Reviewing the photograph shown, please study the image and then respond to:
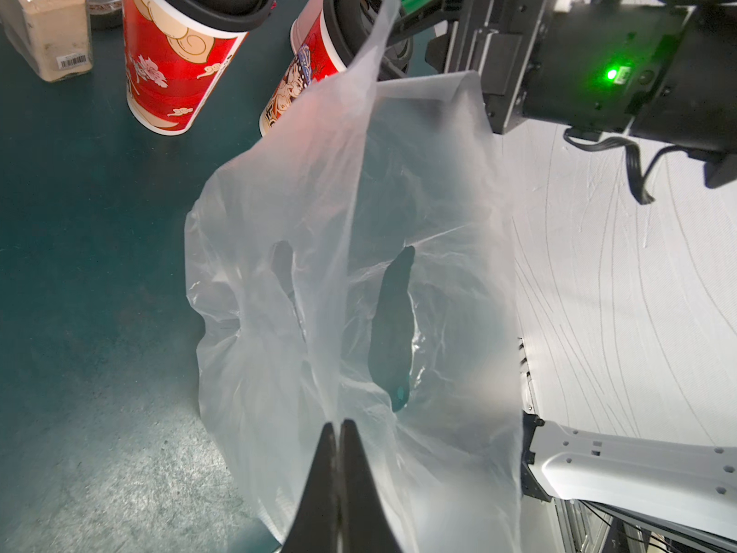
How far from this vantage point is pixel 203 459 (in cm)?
27.8

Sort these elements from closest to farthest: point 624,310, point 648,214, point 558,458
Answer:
point 558,458 → point 648,214 → point 624,310

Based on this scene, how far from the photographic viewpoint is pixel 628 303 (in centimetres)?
57.0

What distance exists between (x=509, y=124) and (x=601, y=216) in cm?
49.4

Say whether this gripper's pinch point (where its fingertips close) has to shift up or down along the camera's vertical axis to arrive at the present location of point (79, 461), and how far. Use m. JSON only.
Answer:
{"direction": "down", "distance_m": 0.086}

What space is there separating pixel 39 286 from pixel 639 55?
0.396 m

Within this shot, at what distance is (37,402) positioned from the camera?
0.206 m

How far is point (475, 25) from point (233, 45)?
0.151m

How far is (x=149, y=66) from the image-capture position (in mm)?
202

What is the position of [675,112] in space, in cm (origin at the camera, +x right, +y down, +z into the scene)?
(13.8, -7.0, 15.4)

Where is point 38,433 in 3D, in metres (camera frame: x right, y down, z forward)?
(-0.244, 0.109, 0.206)

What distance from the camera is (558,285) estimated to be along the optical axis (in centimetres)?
63.6

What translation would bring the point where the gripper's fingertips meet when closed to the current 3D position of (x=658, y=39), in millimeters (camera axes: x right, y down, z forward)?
(140, -149, 56)

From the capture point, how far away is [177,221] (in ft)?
0.923

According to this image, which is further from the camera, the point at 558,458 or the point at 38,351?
the point at 558,458

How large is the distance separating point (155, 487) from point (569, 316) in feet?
2.262

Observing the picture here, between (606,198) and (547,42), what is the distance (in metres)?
0.487

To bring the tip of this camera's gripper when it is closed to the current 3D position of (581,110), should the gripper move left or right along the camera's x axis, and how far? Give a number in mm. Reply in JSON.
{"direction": "right", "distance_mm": 118}

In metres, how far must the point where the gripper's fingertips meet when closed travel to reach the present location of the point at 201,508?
0.274

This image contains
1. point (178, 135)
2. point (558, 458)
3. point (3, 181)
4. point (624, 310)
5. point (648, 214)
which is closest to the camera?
point (3, 181)

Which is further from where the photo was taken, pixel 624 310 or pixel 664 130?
pixel 624 310

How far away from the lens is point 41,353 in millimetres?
210

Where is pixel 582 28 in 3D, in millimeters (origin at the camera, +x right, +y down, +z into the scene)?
(105, -115, 162)

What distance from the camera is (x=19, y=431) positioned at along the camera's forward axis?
0.653 ft

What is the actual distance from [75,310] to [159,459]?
0.138 m

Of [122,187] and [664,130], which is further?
[122,187]

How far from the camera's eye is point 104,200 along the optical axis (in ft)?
0.801
